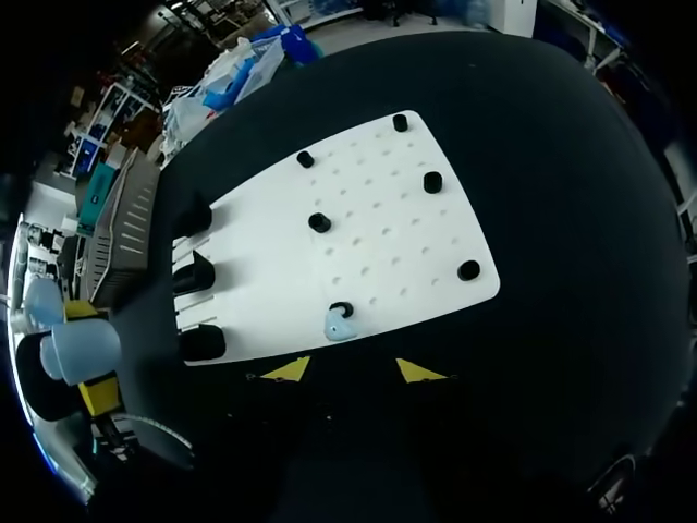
distance camera to the spot at pixel column 435, row 279: 13.3 centimetres
the light blue earbud at column 339, row 325 z-depth: 11.2 centimetres
the spot at pixel column 259, row 96 range from camera: 23.1 centimetres
the spot at pixel column 540, row 303 range from camera: 11.5 centimetres
farther from viewpoint the spot at pixel column 532, row 276 vs the spot at pixel column 274, row 112: The spot at pixel column 274, row 112
estimated depth of the spot at pixel column 403, row 131: 15.0 centimetres
depth to the spot at pixel column 188, row 435: 19.4 centimetres
